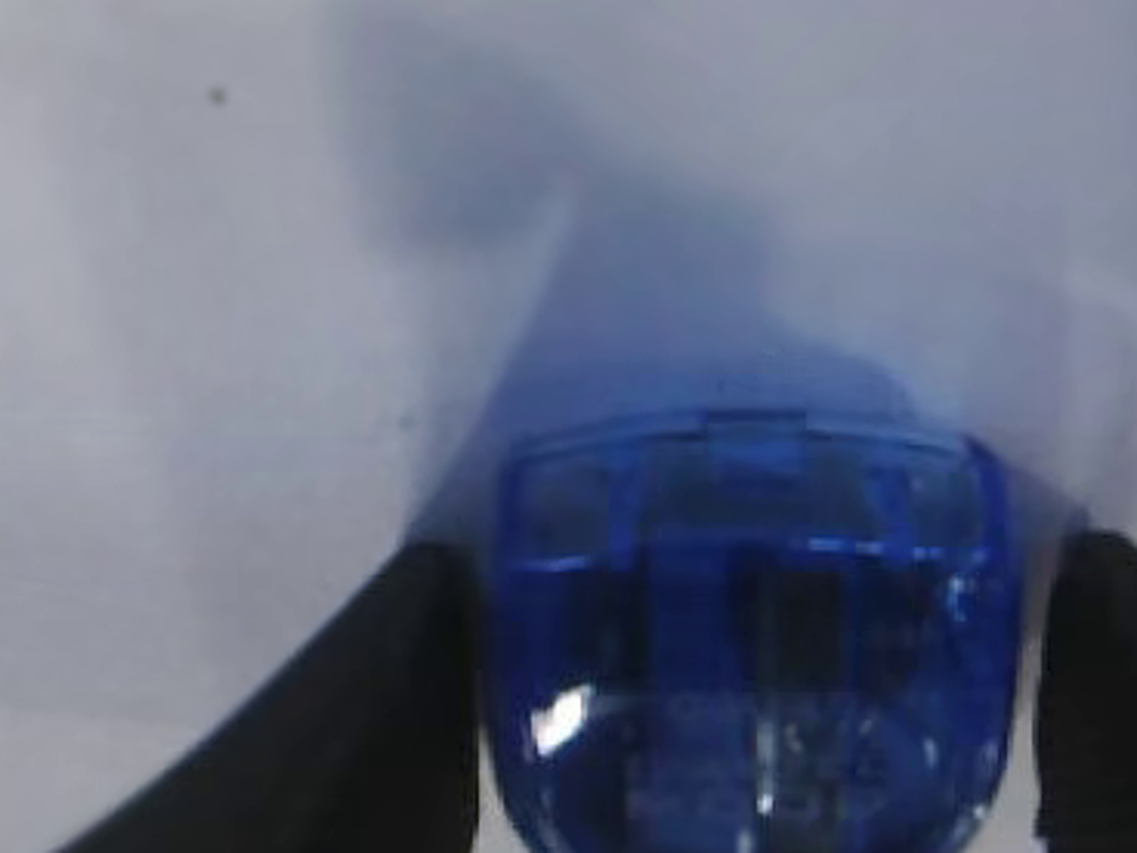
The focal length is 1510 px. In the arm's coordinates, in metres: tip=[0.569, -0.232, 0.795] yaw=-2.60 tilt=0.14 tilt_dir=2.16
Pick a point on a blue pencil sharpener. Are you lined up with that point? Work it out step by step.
Blue pencil sharpener: at (752, 672)
Where the gripper would land: (749, 583)
Error right in the picture: about 0.000 m
Error up in the picture: about 0.009 m (measured parallel to the ground, though from here the point appears below the landing spot)
Picture right, in the arm's axes = (cos(yaw), sin(yaw)) = (cos(-2.60), sin(-2.60)) = (-0.857, -0.516)
Picture up, in the arm's axes = (-sin(yaw), cos(yaw)) = (0.516, -0.857)
Move = error right * picture right + error up * picture up = 0.000 * (-0.857, -0.516) + 0.009 * (0.516, -0.857) = (0.005, -0.008) m
New position = tip + move = (0.569, -0.232) + (0.005, -0.008) = (0.574, -0.240) m
Length of the move = sqrt(0.005^2 + (-0.008)^2) = 0.009 m
Lined up (within 0.02 m)? 0.009 < 0.02, so yes
